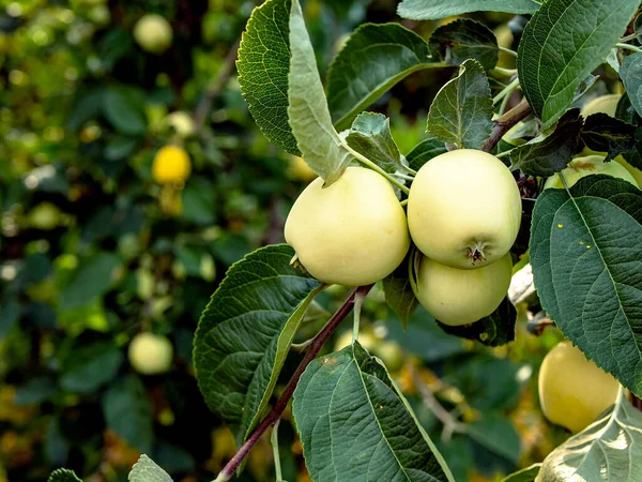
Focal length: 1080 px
How far apart are the fruit on branch seen at (349,228) and the green leaf seen at (249,334) in real space, point to point?
Answer: 118 mm
Quick one: depth of the fruit on branch seen at (349,228)?
Answer: Looks like 497 mm.
Range to pixel (427,180)?
Answer: 496 mm.
Determine whether pixel (230,298) is positioned farther from the camera than pixel (615,253). Yes or no?
Answer: Yes
Estimate the camera's range to the green leaf seen at (249,334).
Answer: Maybe 587 mm.
